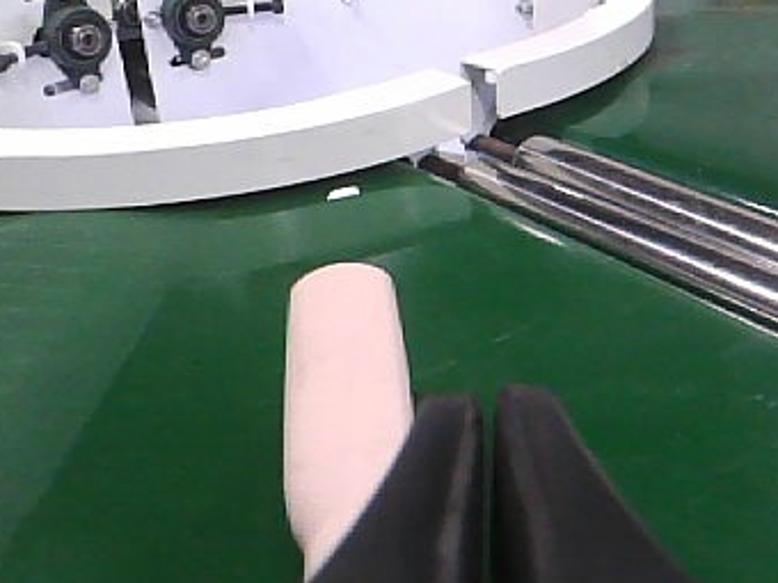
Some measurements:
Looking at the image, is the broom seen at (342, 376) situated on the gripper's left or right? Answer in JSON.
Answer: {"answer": "left"}
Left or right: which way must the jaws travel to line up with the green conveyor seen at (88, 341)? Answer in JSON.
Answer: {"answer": "left"}
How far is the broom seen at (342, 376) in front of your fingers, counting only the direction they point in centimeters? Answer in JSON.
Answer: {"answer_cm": 20.1}
